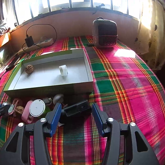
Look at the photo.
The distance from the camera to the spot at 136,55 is twenty-nine centimetres.
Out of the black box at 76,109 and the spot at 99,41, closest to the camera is the black box at 76,109.
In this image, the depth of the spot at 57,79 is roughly twenty centimetres.
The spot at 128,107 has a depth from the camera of fourteen centimetres.
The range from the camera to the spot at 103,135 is six centimetres.
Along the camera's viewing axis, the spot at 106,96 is sixteen centimetres out.
